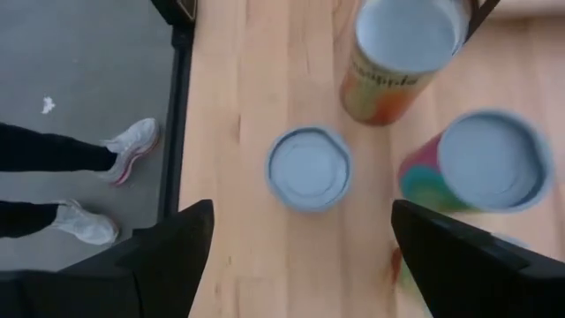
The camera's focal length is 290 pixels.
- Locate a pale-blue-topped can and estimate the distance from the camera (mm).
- 308,168, 209 mm
